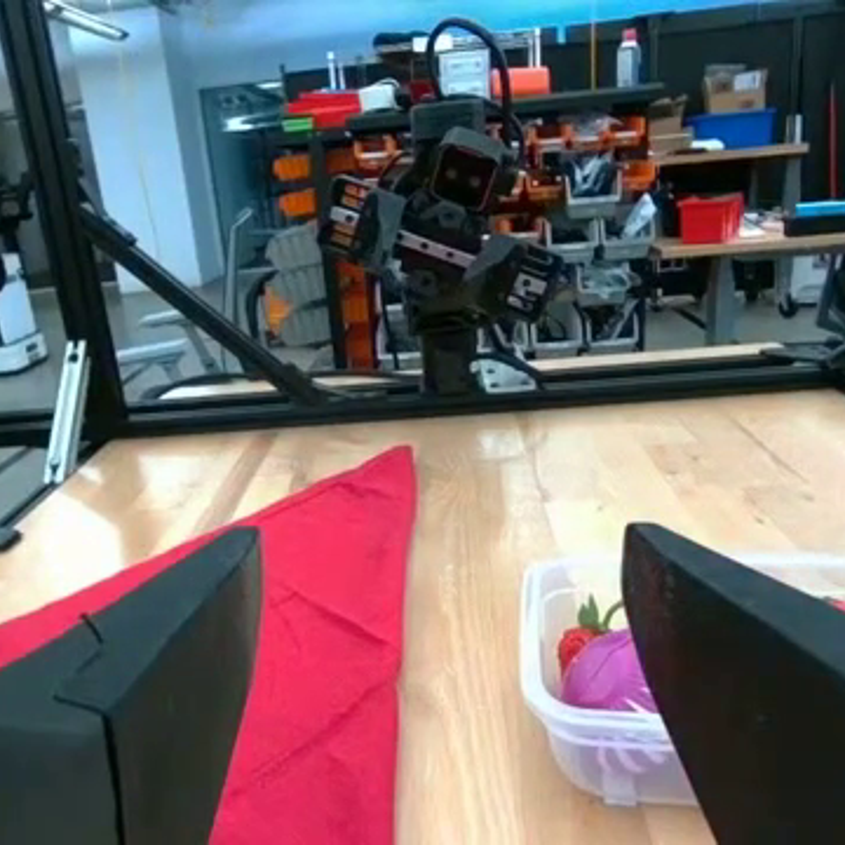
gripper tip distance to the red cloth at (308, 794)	24.5 centimeters
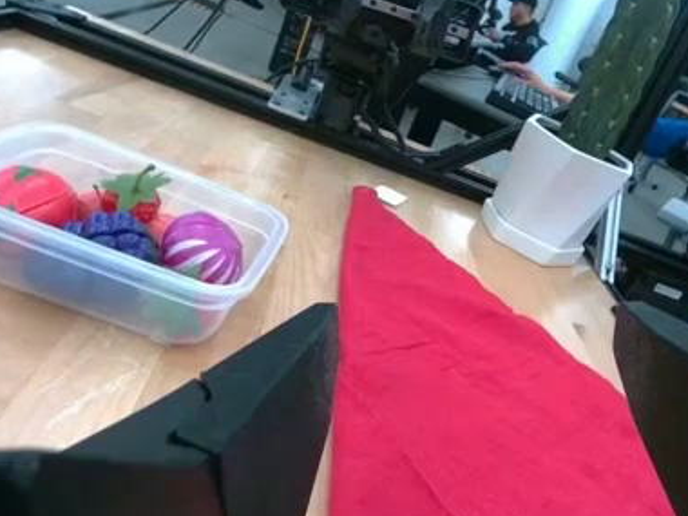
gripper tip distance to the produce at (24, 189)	30.0 centimeters
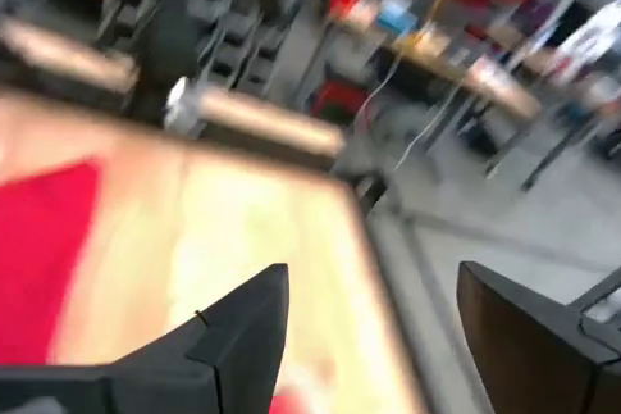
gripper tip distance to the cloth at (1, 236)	44.6 centimeters
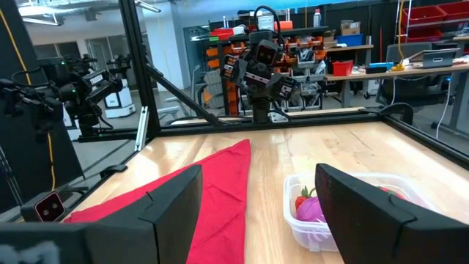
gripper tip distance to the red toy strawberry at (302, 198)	26.6 centimeters
